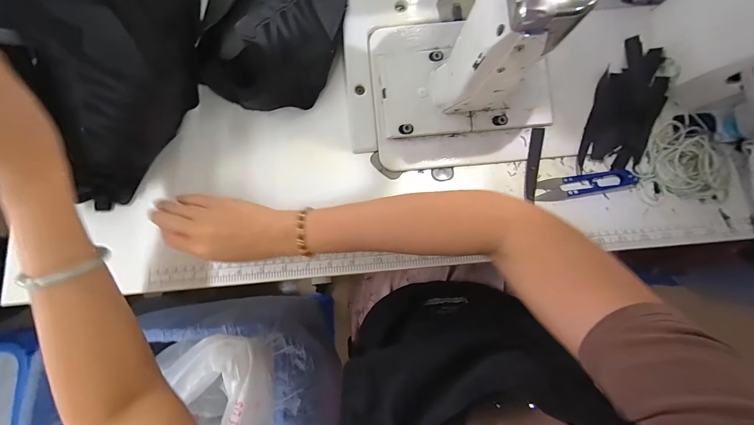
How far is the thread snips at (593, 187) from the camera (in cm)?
38.4
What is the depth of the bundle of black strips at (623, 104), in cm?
38.4
